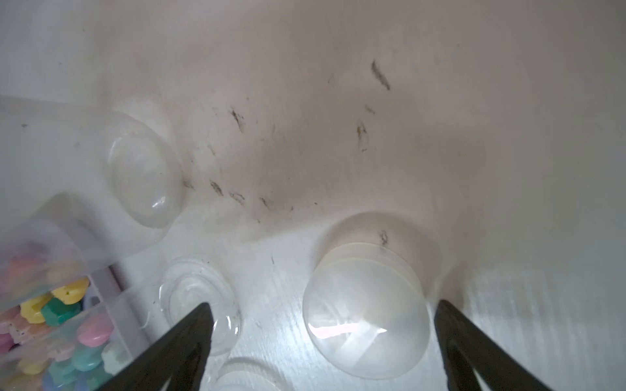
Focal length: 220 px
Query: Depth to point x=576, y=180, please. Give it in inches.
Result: Estimated at 3.2 inches.
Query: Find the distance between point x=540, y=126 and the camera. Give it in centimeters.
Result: Estimated at 8.2 centimeters.
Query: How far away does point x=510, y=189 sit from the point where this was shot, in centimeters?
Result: 8.7 centimeters or so.
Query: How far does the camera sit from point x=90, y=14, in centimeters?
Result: Point x=90, y=14 sits about 13.0 centimeters away.
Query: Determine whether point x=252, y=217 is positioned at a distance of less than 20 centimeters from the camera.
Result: yes
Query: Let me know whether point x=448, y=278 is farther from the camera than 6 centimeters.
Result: yes
